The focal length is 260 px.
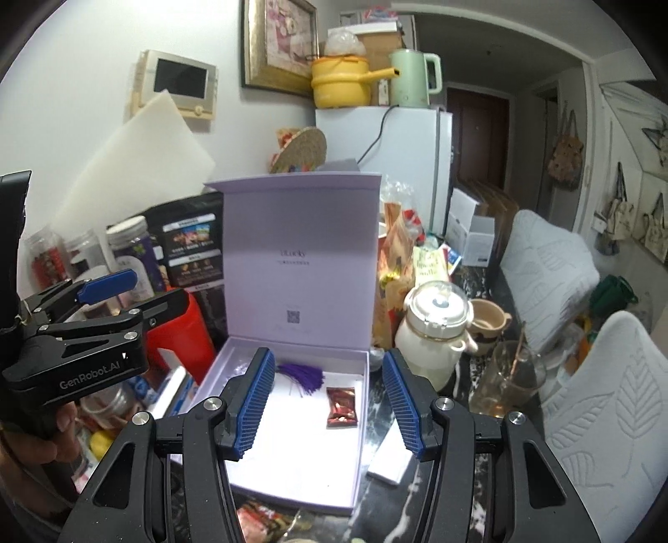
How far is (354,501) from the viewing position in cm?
18.2

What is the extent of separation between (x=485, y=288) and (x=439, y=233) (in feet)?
1.236

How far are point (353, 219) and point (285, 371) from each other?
249mm

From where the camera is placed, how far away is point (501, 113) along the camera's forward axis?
7.557ft

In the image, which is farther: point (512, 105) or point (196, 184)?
point (512, 105)

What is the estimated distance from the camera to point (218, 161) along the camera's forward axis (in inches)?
22.55

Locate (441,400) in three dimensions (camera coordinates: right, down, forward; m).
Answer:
(0.039, 0.040, 0.076)

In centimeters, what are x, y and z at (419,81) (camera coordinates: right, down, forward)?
(32.3, -72.0, 65.6)

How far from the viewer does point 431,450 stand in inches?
2.37

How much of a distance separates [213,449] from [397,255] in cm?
30.2

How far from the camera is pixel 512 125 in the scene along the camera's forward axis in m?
2.264

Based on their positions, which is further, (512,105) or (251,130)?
(512,105)

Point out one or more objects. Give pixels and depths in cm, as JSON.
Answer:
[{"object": "spoon", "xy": [515, 362], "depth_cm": 27.4}, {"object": "tassel", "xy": [303, 374], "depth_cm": 37.8}, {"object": "cream teapot", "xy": [434, 330], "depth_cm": 27.9}]

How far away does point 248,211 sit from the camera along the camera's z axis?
1.118ft

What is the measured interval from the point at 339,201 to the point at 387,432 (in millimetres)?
304

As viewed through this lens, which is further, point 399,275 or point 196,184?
point 196,184

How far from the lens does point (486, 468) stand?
0.226 meters

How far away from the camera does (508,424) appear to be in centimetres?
5.9
